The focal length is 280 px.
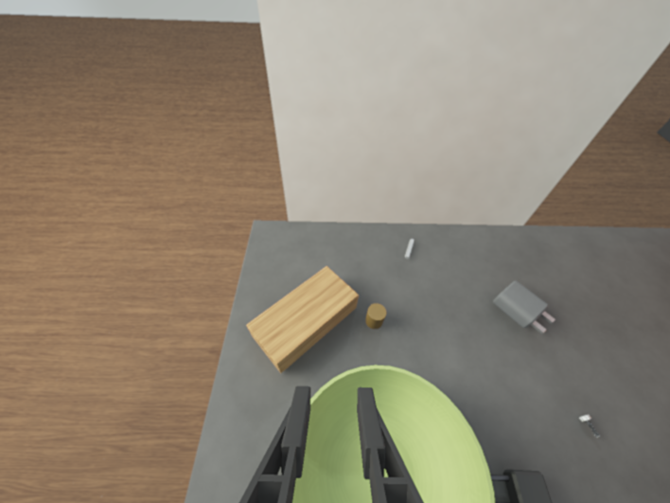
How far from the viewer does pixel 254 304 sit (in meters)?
0.368

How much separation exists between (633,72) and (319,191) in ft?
2.443

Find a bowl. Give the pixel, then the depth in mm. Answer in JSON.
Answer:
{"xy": [414, 432], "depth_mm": 278}

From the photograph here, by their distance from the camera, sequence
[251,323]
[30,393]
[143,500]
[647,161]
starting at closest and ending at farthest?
[251,323] < [143,500] < [30,393] < [647,161]

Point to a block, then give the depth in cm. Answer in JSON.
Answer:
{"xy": [303, 317], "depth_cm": 32.2}

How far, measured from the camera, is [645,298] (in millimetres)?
391

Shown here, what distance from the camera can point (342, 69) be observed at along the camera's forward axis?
1.932 ft

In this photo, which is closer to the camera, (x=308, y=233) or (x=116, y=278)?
(x=308, y=233)

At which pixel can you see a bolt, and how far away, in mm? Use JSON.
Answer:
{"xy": [590, 425], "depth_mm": 289}

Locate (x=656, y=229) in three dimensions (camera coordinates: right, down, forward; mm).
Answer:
(539, -37, 476)

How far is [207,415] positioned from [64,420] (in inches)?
41.04

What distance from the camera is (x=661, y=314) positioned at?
0.377 m

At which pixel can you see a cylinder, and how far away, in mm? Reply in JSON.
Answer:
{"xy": [376, 315], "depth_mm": 334}

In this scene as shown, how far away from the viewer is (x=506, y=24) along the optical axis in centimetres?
53.1

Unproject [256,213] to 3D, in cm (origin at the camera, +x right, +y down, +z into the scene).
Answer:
(-42.1, -20.6, 152.0)

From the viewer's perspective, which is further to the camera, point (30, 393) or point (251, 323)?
point (30, 393)

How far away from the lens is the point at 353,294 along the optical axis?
13.49 inches

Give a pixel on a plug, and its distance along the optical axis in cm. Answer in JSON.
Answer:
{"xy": [524, 489], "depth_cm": 24.5}

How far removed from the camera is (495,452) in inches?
10.92

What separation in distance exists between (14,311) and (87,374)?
481 millimetres

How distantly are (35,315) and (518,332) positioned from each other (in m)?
1.632

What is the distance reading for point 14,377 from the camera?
0.985 meters
